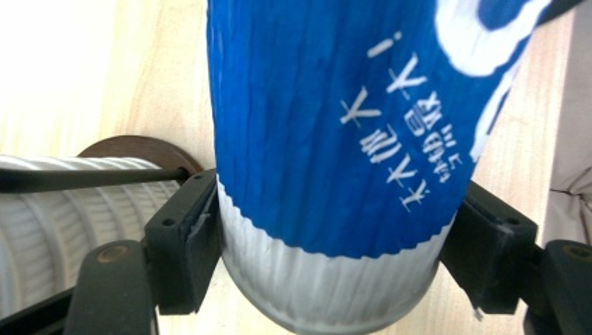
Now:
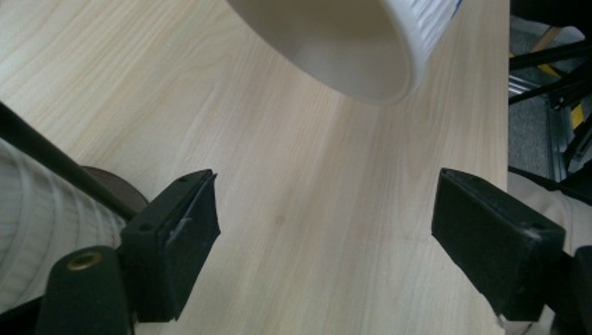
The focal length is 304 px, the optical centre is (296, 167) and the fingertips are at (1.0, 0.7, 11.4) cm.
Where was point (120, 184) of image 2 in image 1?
[155, 144]
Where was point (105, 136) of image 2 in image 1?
[124, 98]
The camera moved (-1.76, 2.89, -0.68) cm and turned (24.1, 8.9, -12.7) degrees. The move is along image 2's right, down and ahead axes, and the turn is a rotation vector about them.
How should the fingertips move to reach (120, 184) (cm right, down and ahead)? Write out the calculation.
Match in image 1: (155, 144)
Lens distortion: small
With the camera's turn undone = (155, 144) rotated by (-24.1, -8.9, 12.7) degrees = (80, 238)
Shift in y = 238 - 184 = 54 px
Pixels from centre = 238 - 167 = 71 px
Depth = (focal length · move down - pixels from centre · move ahead) / shift = (304 · 2.89 - 71 · (-0.68)) / 54 = (878.56 - (-48.28)) / 54 = 926.84 / 54 = 17.2 cm
Right of the camera = (x - centre x) · depth / focal length = (120 - 296) · 17.2 / 304 = -10.0 cm
Down from the camera = (y - centre y) · depth / focal length = (184 - 167) · 17.2 / 304 = 1.0 cm
From the fingertips = (right, down, depth) - fingertips = (-10.0, 1.0, 17.2) - (1.0, 0.7, 11.4) = (-11.0, 0.3, 5.8) cm
Between the fingers? no
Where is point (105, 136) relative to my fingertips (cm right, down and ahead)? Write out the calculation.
Match in image 1: (124, 98)
Lens distortion: small
With the camera's turn undone = (124, 98) rotated by (-24.1, -8.9, 12.7) degrees = (70, 182)
Shift in y = 182 - 136 = 46 px
Pixels from centre = 182 - 167 = 15 px
Depth = (focal length · move down - pixels from centre · move ahead) / shift = (304 · 2.89 - 15 · (-0.68)) / 46 = (878.56 - (-10.2)) / 46 = 888.76 / 46 = 19.3 cm
Right of the camera = (x - centre x) · depth / focal length = (105 - 296) · 19.3 / 304 = -12.1 cm
Down from the camera = (y - centre y) · depth / focal length = (136 - 167) · 19.3 / 304 = -2.0 cm
From the fingertips = (right, down, depth) - fingertips = (-12.1, -2.0, 19.3) - (1.0, 0.7, 11.4) = (-13.1, -2.7, 7.9) cm
Between the fingers? no
